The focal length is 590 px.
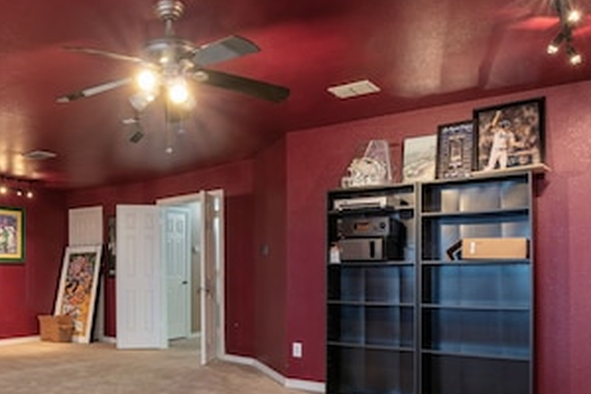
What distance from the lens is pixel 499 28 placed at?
3.64 metres

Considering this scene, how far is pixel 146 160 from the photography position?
22.5 ft

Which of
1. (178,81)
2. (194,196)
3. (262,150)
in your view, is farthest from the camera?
(194,196)

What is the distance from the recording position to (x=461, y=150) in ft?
16.3

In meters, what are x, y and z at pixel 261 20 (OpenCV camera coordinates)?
(-0.21, -0.91, 3.27)

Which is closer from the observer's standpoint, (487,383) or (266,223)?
(487,383)

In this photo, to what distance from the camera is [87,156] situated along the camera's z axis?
6.45 metres

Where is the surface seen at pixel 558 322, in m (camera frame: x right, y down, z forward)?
(1.83, 0.92, 4.61)

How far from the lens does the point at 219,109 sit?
4924 mm

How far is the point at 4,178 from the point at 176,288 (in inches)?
116

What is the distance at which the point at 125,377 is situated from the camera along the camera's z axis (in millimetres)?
5576

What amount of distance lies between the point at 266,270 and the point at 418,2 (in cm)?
360

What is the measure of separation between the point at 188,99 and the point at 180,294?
235 inches

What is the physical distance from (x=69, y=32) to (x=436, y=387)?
369 centimetres

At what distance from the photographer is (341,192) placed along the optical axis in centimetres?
514

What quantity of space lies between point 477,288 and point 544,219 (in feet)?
2.19

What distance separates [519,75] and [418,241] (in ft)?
4.25

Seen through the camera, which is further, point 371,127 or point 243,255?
point 243,255

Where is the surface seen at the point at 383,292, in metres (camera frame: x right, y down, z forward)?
(0.70, 0.82, 5.17)

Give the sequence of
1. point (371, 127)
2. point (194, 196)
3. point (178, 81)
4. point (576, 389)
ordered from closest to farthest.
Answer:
point (178, 81)
point (576, 389)
point (371, 127)
point (194, 196)

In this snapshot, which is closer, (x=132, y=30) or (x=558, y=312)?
(x=132, y=30)

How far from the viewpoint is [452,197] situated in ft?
16.4

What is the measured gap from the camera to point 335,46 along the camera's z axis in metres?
3.72
